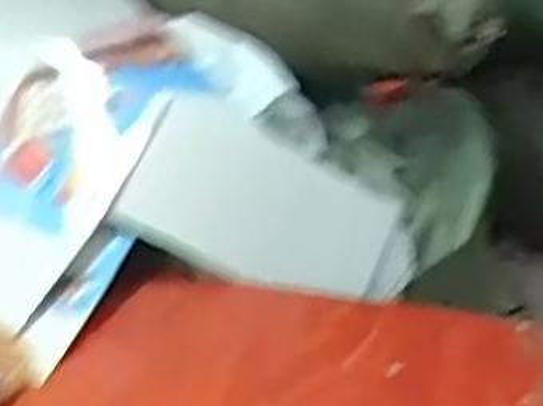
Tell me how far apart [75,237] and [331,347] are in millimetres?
278

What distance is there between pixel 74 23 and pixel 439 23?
383 mm

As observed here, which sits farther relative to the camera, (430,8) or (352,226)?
(430,8)

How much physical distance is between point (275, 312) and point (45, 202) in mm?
243

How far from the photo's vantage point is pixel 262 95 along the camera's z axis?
925 millimetres

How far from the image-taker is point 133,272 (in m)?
0.820

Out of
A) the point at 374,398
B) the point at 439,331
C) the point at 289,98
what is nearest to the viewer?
the point at 374,398

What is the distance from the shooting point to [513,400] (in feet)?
2.195

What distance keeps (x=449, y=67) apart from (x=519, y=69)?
0.320 metres

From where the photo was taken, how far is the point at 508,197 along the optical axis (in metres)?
1.331

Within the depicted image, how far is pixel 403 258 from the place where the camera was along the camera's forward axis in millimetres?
883

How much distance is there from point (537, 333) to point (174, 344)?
0.939ft

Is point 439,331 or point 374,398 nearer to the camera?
point 374,398

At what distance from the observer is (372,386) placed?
0.674 metres

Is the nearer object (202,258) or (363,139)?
(202,258)

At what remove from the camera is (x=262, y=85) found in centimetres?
92.0

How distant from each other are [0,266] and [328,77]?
47.6cm

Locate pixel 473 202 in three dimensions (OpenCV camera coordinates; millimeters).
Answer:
(213, -1, 991)

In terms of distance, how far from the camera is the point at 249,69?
914mm

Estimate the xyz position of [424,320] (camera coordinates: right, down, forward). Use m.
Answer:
(0.122, 0.094, 0.748)

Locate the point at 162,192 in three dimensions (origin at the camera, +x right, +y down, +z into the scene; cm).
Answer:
(-9.9, -0.9, 84.2)

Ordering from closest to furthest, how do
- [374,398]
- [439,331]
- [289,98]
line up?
1. [374,398]
2. [439,331]
3. [289,98]

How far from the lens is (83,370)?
2.322 ft
